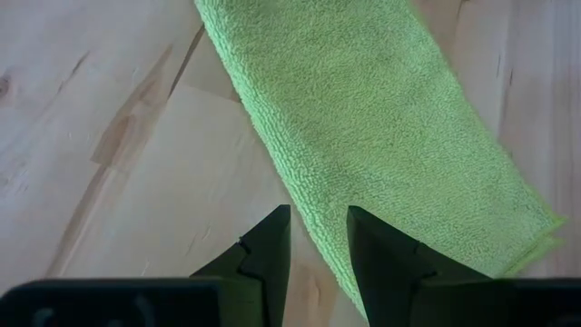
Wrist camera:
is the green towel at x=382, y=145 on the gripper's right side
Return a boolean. True
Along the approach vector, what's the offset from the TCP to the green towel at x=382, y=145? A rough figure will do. 3 in.
